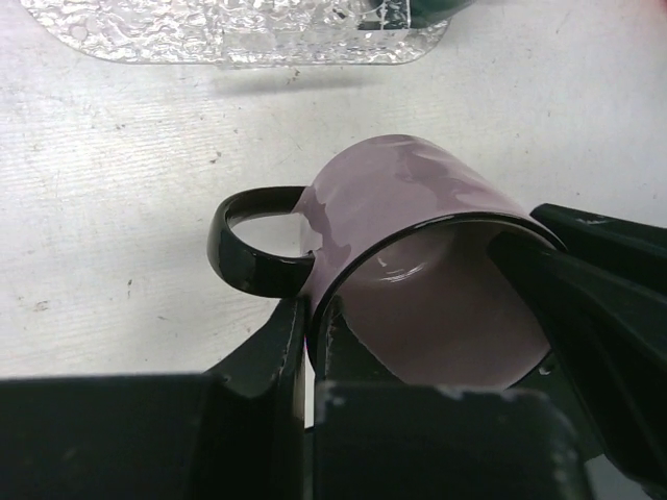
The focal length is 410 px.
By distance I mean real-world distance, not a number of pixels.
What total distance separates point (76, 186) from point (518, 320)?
0.850ft

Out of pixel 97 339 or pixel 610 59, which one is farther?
pixel 610 59

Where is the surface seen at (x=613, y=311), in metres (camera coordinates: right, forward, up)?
(0.068, 0.098, -0.014)

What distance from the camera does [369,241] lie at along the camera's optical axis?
0.115 meters

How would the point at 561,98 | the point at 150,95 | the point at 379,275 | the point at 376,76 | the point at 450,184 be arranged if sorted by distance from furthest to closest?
the point at 561,98 > the point at 376,76 > the point at 150,95 > the point at 379,275 > the point at 450,184

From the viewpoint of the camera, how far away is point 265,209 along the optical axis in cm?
16.9

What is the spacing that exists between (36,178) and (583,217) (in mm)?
285

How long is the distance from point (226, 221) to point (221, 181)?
153 mm

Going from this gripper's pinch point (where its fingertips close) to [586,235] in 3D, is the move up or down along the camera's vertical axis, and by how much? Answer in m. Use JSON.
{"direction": "up", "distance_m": 0.023}

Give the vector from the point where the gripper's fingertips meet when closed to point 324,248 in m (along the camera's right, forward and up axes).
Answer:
(0.003, -0.018, 0.019)

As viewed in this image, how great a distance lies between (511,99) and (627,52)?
138 mm

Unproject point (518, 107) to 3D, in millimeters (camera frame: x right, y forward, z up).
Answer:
(159, 345, 125)

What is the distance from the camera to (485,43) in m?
0.327

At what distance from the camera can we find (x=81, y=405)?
0.107 feet

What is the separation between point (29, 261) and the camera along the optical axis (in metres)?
0.251

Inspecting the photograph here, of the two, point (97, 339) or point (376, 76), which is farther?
point (376, 76)

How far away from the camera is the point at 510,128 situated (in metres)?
0.346

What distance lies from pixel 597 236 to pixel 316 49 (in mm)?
235

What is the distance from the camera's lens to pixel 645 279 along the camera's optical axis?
0.110 metres

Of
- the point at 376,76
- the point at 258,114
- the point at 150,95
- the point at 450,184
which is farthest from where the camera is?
the point at 376,76

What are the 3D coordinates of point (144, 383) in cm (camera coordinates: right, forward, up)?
(-1.6, 3.4, -1.1)

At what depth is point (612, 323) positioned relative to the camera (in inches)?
3.91

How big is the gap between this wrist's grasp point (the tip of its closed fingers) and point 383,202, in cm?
4.5

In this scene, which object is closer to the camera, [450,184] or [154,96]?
[450,184]

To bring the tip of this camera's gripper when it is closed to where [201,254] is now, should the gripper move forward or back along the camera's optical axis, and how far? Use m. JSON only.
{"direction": "forward", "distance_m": 0.133}

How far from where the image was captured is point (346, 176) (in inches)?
6.30

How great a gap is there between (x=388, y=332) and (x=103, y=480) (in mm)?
158
